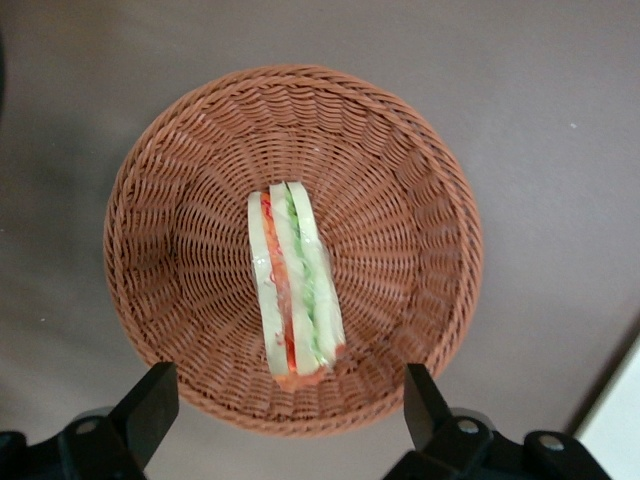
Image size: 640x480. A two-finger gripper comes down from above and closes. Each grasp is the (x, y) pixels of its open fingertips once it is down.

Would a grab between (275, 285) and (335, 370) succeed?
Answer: No

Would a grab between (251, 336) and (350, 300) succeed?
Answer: Yes

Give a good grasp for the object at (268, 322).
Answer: [[242, 334], [355, 292]]

